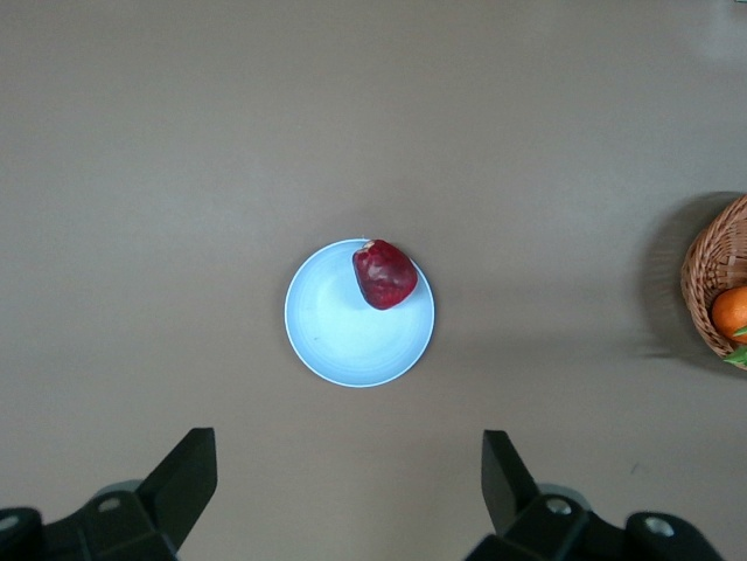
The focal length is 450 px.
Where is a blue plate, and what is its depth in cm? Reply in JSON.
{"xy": [358, 345], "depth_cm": 62.5}
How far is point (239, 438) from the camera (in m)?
0.64
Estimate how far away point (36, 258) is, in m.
0.62
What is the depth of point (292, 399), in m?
0.64
